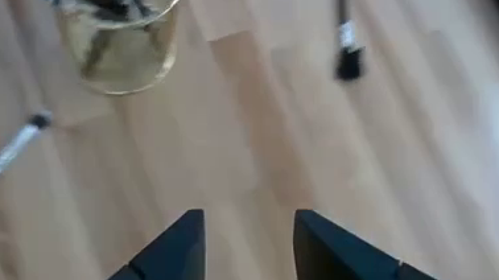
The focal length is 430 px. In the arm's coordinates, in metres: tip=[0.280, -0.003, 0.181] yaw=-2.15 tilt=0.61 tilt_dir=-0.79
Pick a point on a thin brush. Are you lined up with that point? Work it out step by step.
Thin brush: pixel (349, 68)
Spot straight below the gripper: (188, 247)
Error right in the image ≈ 0.129 m
Error up in the image ≈ 0.146 m
Image right, in the arm's axes = (cos(yaw), sin(yaw)) = (cos(-2.15), sin(-2.15)) = (-0.547, -0.837)
Image up, in the arm's axes = (-sin(yaw), cos(yaw)) = (0.837, -0.547)
Move = error right × image right + error up × image up = 0.129 × (-0.547, -0.837) + 0.146 × (0.837, -0.547) = (0.052, -0.188) m
Goal = tip + move = (0.280, -0.003) + (0.052, -0.188) = (0.332, -0.191) m
Length of the move = √(0.052² + (-0.188)²) = 0.195 m
Lined up (within 0.02 m)? 0.195 ≥ 0.02, so no
